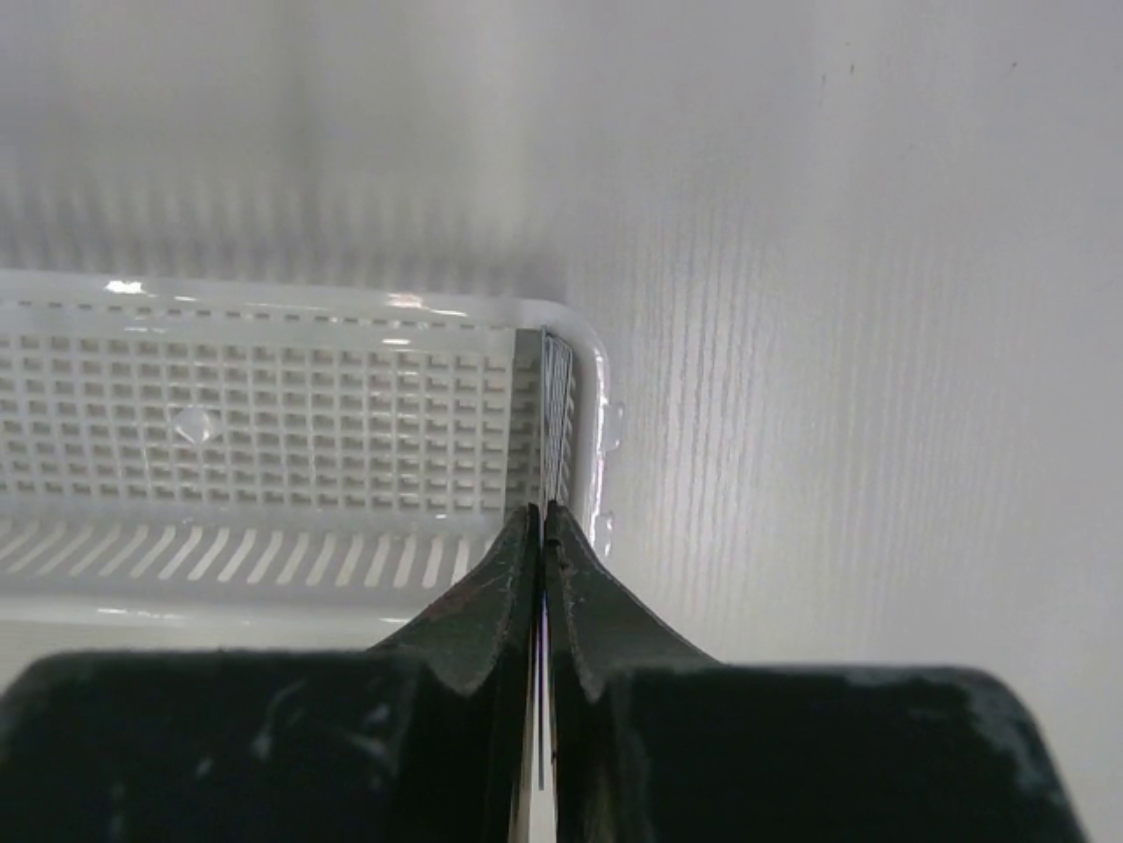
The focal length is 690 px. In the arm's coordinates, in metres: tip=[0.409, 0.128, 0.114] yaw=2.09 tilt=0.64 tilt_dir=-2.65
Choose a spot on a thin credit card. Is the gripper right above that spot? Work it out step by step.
Thin credit card: pixel (557, 422)
Spot straight below the gripper: (541, 423)
Error right in the picture ≈ 0.005 m
Error up in the picture ≈ 0.001 m
Picture right, in the arm's axes = (cos(yaw), sin(yaw)) = (cos(2.09), sin(2.09)) = (-0.496, 0.868)
Picture up, in the arm's axes = (-sin(yaw), cos(yaw)) = (-0.868, -0.496)
Move = error right * picture right + error up * picture up = 0.005 * (-0.496, 0.868) + 0.001 * (-0.868, -0.496) = (-0.003, 0.004) m
New position = tip + move = (0.409, 0.128) + (-0.003, 0.004) = (0.406, 0.132) m
Length of the move = sqrt((-0.003)^2 + 0.004^2) = 0.005 m
Lined up (within 0.02 m)? 0.005 < 0.02, so yes
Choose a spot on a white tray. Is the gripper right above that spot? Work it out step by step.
White tray: pixel (264, 422)
Spot straight below the gripper: (541, 423)
Error right in the picture ≈ -0.096 m
Error up in the picture ≈ 0.000 m
Picture right, in the arm's axes = (cos(yaw), sin(yaw)) = (cos(2.09), sin(2.09)) = (-0.496, 0.868)
Picture up, in the arm's axes = (-sin(yaw), cos(yaw)) = (-0.868, -0.496)
Move = error right * picture right + error up * picture up = -0.096 * (-0.496, 0.868) + 0.000 * (-0.868, -0.496) = (0.048, -0.083) m
New position = tip + move = (0.409, 0.128) + (0.048, -0.083) = (0.457, 0.045) m
Length of the move = sqrt(0.048^2 + (-0.083)^2) = 0.096 m
Lined up (within 0.02 m)? 0.096 >= 0.02, so no
